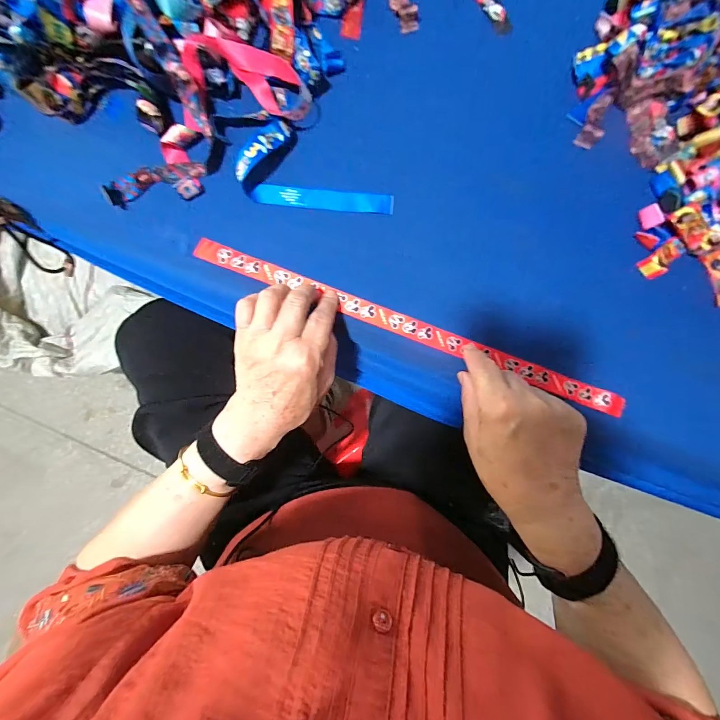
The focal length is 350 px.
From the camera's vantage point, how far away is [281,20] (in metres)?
0.325

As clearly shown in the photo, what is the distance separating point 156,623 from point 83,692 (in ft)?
0.138

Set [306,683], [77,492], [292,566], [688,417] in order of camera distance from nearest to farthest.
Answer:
[306,683] < [292,566] < [688,417] < [77,492]

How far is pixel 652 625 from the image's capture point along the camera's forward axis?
0.867 ft

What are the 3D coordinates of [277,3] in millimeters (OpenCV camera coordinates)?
(-76, -330, 320)

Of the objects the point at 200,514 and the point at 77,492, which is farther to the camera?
the point at 77,492

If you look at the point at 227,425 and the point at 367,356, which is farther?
the point at 367,356

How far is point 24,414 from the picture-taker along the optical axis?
107.8 cm

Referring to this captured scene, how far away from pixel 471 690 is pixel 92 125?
0.582 metres

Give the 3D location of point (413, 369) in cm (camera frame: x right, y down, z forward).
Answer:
(6.2, 1.1, 39.7)

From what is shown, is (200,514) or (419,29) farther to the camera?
(419,29)

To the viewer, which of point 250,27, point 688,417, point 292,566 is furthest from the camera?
point 688,417

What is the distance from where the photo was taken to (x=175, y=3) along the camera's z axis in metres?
0.324

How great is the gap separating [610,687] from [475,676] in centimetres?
7.8

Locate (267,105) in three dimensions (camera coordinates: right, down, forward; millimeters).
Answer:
(-91, -252, 342)

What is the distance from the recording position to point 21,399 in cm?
104.9

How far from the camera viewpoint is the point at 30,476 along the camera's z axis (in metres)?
1.083

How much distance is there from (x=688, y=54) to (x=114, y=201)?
57.6 centimetres

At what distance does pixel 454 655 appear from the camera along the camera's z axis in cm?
20.8

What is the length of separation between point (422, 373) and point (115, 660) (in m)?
0.330

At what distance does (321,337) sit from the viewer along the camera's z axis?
0.301 metres

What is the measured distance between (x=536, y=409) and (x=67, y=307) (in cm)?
100.6

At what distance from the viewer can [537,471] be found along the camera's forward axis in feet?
0.843
